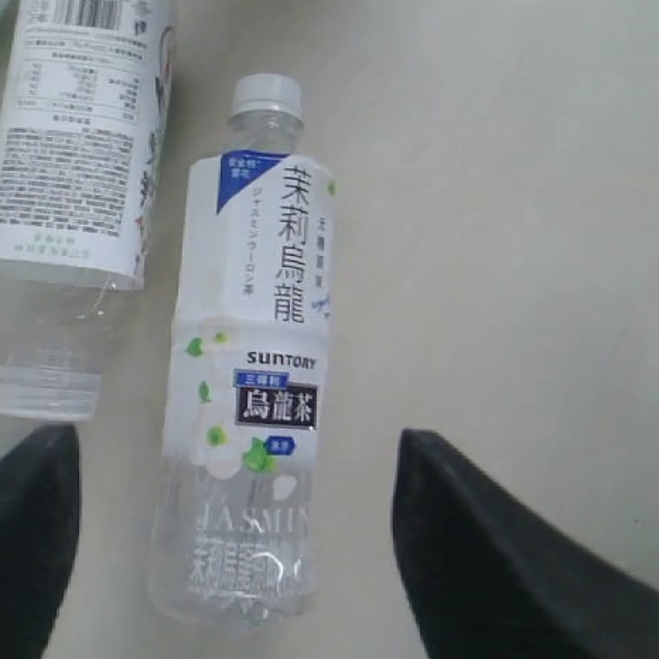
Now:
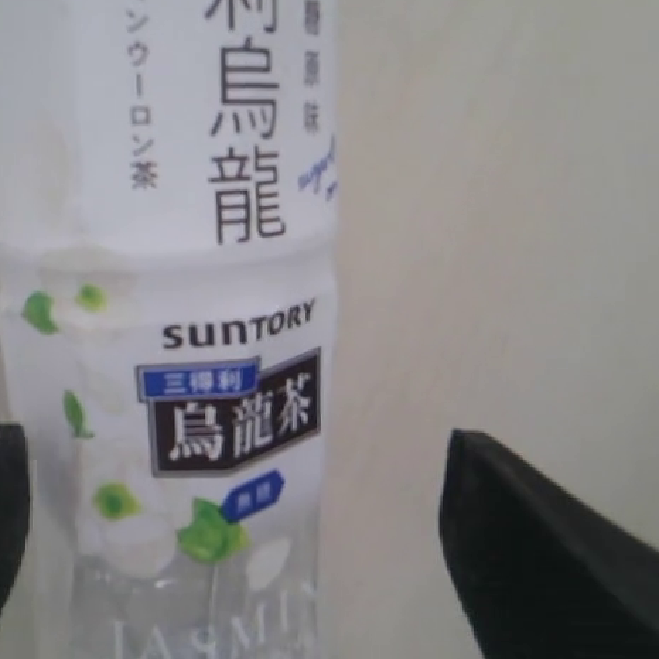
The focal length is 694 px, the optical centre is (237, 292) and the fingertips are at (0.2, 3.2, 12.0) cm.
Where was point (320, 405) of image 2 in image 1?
[315, 416]
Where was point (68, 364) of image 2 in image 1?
[205, 367]
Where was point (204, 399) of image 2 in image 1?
[262, 388]
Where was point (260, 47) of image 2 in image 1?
[298, 248]
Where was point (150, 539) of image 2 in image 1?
[229, 457]
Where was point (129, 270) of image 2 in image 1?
[237, 326]
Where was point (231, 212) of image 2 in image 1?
[281, 308]
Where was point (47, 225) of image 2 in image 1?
[205, 308]
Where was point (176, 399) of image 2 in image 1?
[249, 387]
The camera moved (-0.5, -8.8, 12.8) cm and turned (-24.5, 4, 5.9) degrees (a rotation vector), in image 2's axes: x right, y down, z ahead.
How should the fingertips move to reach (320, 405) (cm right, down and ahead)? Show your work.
Same point in image 1: (315, 416)
Lens distortion: small
Corrected for the turn = (315, 416) rotated by (24.5, -4, -5.9) degrees = (263, 108)
Shift in y = 108 - 405 = -297 px
Pixels from centre = 108 - 292 = -184 px
Depth = (focal length * move down - pixels from centre * move ahead) / shift = (694 * (-8.8) - (-184) * 12.8) / (-297) = (-6107.2 - (-2355.2)) / (-297) = -3752 / (-297) = 12.6 cm
Right of the camera = (x - centre x) * depth / focal length = (320 - 237) * 12.6 / 694 = 1.5 cm
Down from the camera = (y - centre y) * depth / focal length = (405 - 292) * 12.6 / 694 = 2.1 cm
From the fingertips = (right, down, depth) - fingertips = (1.5, 2.1, 12.6) - (0.2, 3.2, 12.0) = (1.3, -1.1, 0.6) cm
Between the fingers? maybe
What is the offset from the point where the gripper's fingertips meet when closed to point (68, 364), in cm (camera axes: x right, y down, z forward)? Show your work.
Same point in image 1: (205, 367)
Lens distortion: small
Corrected for the turn = (205, 367) rotated by (24.5, -4, -5.9) degrees = (145, 68)
Shift in y = 68 - 364 = -296 px
Pixels from centre = 68 - 292 = -224 px
Depth = (focal length * move down - pixels from centre * move ahead) / shift = (694 * (-8.8) - (-224) * 12.8) / (-296) = (-6107.2 - (-2867.2)) / (-296) = -3240 / (-296) = 10.9 cm
Right of the camera = (x - centre x) * depth / focal length = (68 - 237) * 10.9 / 694 = -2.7 cm
Down from the camera = (y - centre y) * depth / focal length = (364 - 292) * 10.9 / 694 = 1.1 cm
From the fingertips = (right, down, depth) - fingertips = (-2.7, 1.1, 10.9) - (0.2, 3.2, 12.0) = (-2.9, -2.1, -1.1) cm
Between the fingers? no
